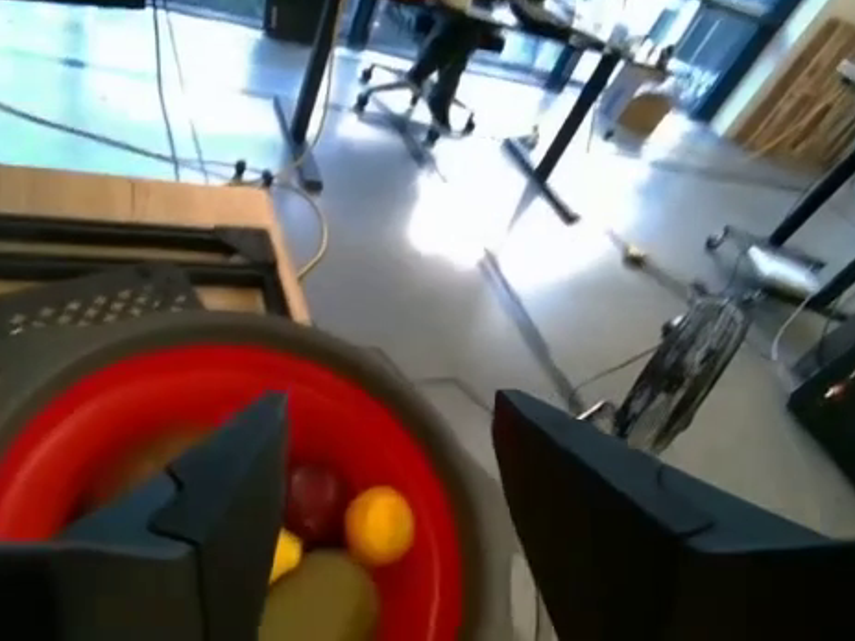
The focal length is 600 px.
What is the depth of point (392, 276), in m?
2.203
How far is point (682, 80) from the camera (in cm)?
472.5
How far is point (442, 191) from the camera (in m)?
2.818
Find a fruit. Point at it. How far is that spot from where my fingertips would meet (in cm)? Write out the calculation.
Where the fingertips would meet: pixel (402, 409), depth ≈ 10.9 cm
Fruit: pixel (379, 518), depth ≈ 25.4 cm
Forward = object depth − fingertip depth = 25.4 − 10.9 = 14.5 cm
Right of the fingertips ≈ 0.4 cm
Down from the fingertips ≈ 7.1 cm
Total distance = √(forward² + right² + down²) = √(14.5² + 0.4² + 7.1²) = 16.1 cm
